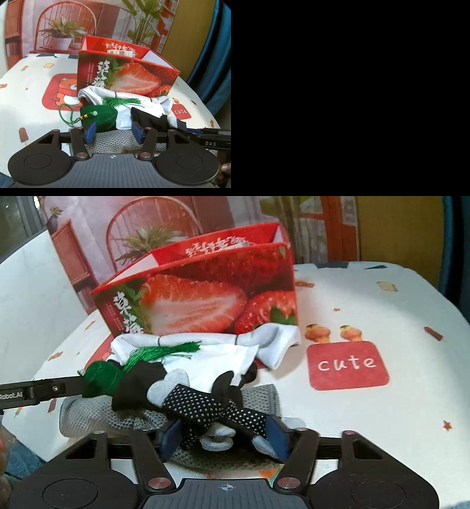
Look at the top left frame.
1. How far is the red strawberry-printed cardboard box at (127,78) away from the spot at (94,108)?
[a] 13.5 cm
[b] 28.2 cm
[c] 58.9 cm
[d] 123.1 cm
a
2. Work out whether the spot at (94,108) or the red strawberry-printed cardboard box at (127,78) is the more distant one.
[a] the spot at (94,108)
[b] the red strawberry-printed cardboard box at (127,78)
b
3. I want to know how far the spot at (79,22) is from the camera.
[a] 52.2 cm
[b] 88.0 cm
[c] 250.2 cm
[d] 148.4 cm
a
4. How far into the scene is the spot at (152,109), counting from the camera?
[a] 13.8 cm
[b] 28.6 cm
b
